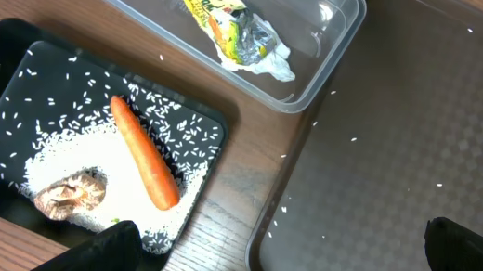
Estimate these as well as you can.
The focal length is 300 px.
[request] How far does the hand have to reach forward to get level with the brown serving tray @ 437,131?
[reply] 256 millimetres.
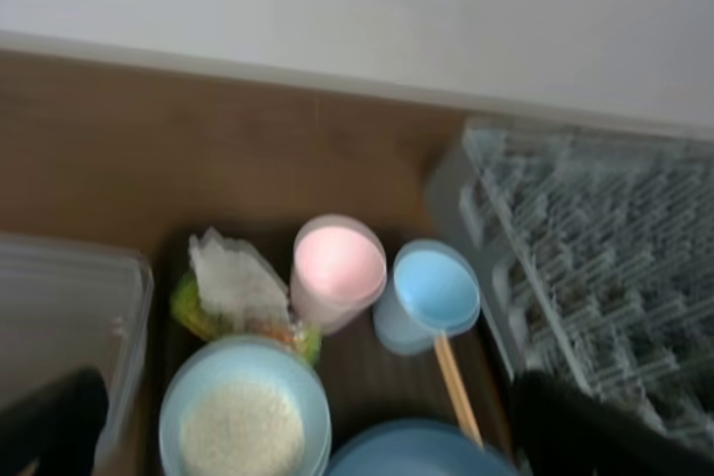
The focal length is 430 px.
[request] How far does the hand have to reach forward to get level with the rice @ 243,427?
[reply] 162 millimetres.
